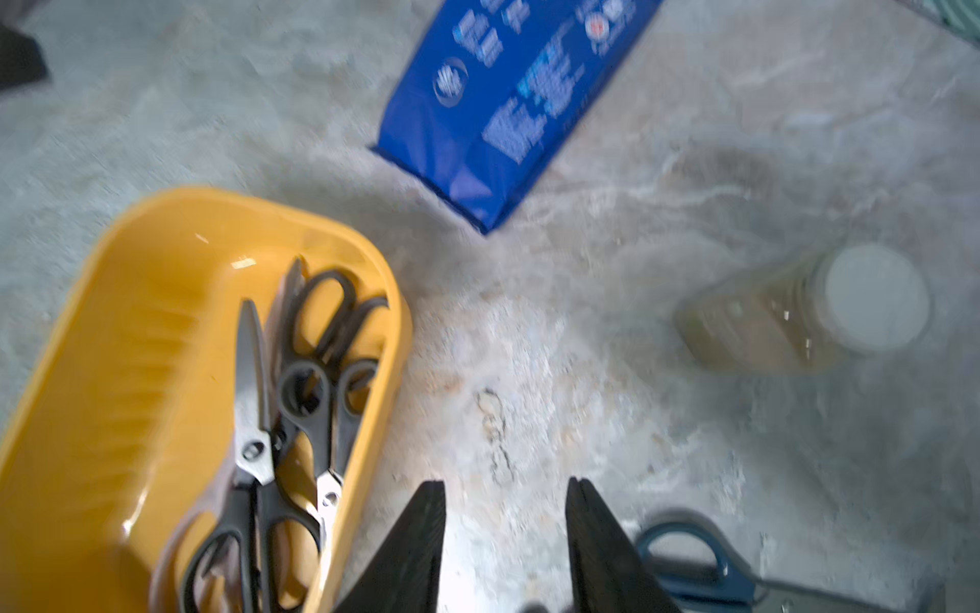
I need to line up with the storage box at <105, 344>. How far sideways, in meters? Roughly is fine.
Left 0.21 meters

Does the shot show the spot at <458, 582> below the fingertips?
Yes

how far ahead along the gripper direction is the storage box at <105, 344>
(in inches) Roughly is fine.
4 inches

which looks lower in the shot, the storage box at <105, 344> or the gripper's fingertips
The gripper's fingertips

